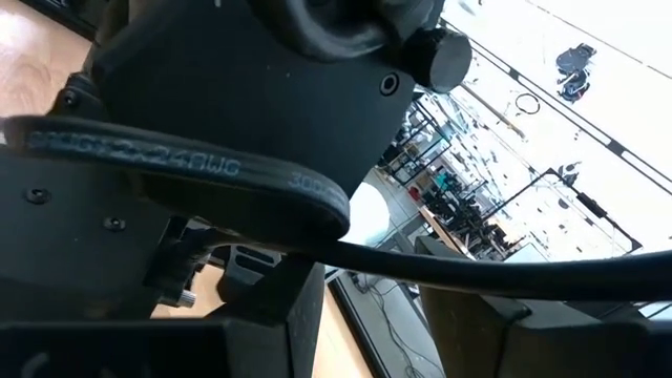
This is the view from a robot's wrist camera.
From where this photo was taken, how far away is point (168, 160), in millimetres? Close to 67 millimetres.
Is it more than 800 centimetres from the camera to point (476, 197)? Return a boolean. False
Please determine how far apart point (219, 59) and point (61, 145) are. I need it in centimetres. Straight line: 3.6 centimetres.
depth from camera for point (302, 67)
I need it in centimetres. Maybe 7.2 centimetres.
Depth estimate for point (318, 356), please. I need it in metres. It's 0.437 metres away.
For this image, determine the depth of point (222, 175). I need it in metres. Somewhere near 0.070 metres.
